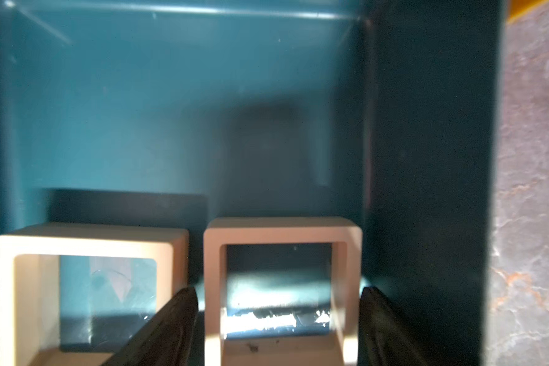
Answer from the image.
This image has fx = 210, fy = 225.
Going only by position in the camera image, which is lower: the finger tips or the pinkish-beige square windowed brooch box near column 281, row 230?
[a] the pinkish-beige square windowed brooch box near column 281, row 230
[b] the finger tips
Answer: [b] the finger tips
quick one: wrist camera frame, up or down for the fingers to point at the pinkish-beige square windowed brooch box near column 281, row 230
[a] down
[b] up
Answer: [b] up
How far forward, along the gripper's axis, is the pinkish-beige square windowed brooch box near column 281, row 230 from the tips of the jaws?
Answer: 0.4 in
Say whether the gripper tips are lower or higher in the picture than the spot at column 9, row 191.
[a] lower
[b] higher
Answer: [a] lower
